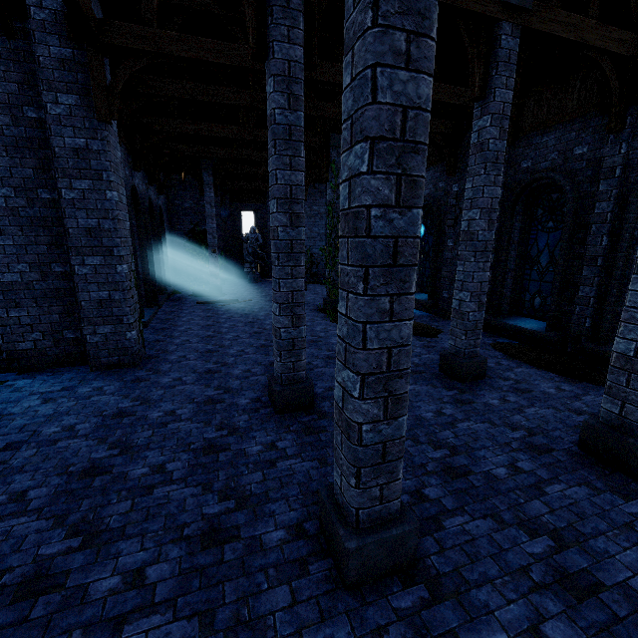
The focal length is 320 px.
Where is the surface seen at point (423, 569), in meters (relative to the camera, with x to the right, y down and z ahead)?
(0.96, 2.31, 2.94)

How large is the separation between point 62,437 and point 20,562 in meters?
2.29

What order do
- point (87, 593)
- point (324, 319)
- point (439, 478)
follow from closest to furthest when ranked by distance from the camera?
1. point (87, 593)
2. point (439, 478)
3. point (324, 319)

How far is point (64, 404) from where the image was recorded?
591 cm

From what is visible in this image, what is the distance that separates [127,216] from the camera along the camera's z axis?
25.1ft

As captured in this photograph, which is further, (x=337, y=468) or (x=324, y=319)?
(x=324, y=319)

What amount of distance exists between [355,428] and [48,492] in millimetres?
3946

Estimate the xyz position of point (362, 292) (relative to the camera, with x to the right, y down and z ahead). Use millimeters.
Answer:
(314, -191, 2311)

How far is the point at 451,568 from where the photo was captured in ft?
9.68

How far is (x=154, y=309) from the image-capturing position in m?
11.3

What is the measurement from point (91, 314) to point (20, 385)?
196 centimetres

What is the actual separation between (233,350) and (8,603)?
21.1ft

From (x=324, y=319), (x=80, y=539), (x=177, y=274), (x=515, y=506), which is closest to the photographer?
(x=80, y=539)

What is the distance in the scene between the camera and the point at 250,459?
4.43 metres

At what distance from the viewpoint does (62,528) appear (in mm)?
3344

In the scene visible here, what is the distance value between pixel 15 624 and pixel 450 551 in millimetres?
3715

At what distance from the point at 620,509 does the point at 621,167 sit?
23.5ft

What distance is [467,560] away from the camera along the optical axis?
302 cm

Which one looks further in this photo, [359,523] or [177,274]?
[177,274]

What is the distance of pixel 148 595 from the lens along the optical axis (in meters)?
2.71

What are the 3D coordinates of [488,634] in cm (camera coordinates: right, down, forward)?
(131, 243, 245)

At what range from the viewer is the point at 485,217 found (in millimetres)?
6219

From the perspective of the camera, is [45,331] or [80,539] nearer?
[80,539]
